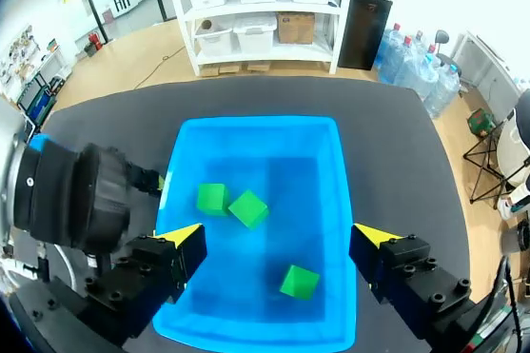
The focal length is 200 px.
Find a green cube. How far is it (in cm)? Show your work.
Position in the image: (247, 206)
Opposite edges: (239, 220), (259, 199)
Span in pixels = sqrt((259 - 239)^2 + (220 - 199)^2) = 29 px
Real span: about 2.9 cm
Distance from the camera = focal length * real span / span in pixels = 200 * 2.9 / 29 = 20.0 cm
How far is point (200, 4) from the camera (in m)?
0.970
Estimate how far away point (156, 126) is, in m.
0.296
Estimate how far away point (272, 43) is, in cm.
128.5
